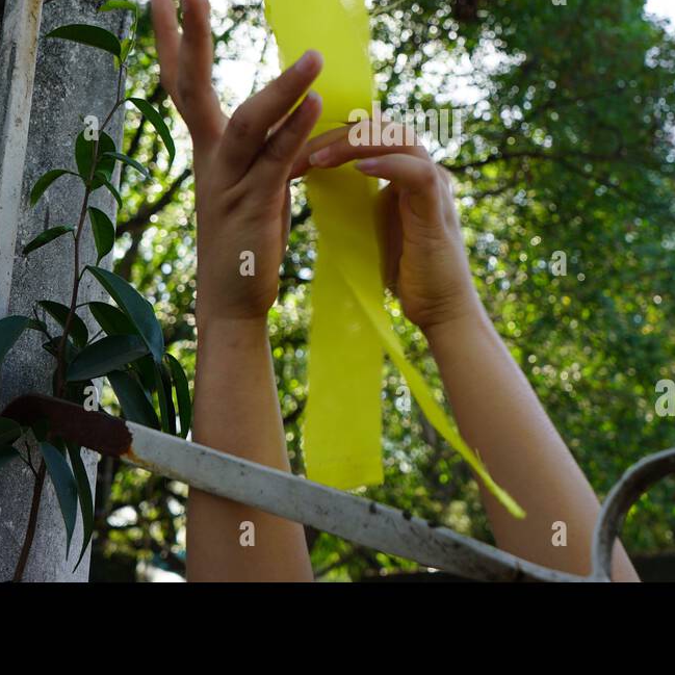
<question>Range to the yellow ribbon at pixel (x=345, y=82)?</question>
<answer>Roughly 77.2 centimeters.</answer>
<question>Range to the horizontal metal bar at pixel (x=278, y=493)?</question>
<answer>Roughly 70.0 centimeters.</answer>
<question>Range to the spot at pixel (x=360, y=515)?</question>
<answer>Roughly 67.3 centimeters.</answer>
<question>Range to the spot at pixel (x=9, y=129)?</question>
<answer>Roughly 91.3 centimeters.</answer>
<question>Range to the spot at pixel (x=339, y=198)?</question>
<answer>Roughly 77.3 centimeters.</answer>
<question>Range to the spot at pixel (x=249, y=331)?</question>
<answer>Roughly 78.5 centimeters.</answer>
